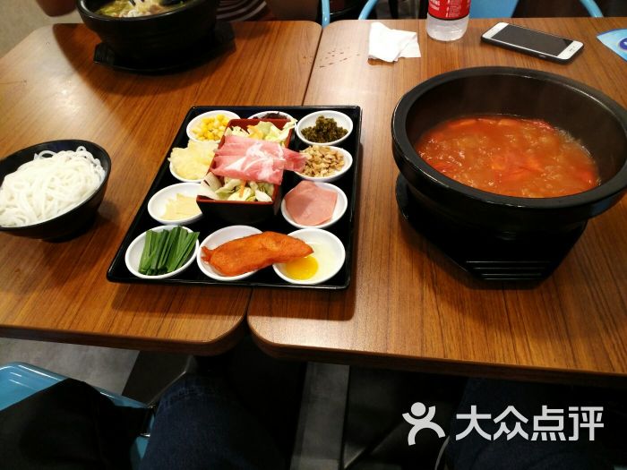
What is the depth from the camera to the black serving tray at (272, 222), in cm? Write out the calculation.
Edges: (110, 262), (353, 262)
Real size across the view ≈ 30.0 cm
Apparent size = 353 - 110 = 243 px
Focal length ≈ 490 px
Distance from the camera = focal length × real size / apparent size = 490 × 30.0 / 243 = 60.5 cm
